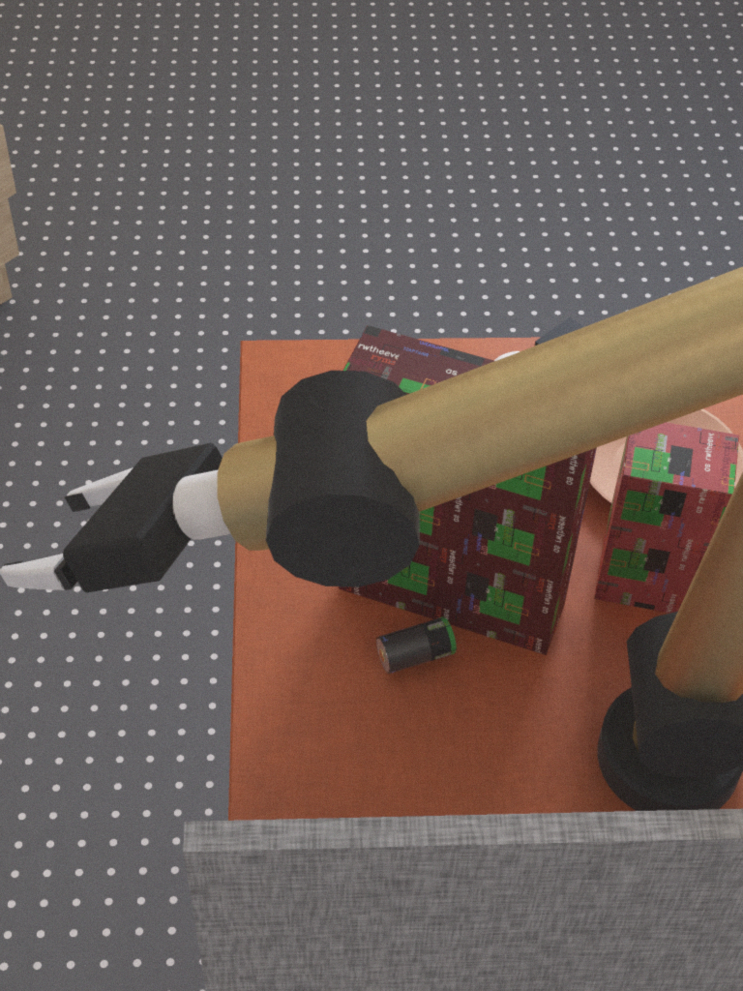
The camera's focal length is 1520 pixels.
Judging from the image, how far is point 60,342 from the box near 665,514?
6 ft
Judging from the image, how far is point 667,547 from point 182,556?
4 ft
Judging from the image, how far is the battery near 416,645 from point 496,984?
1 ft
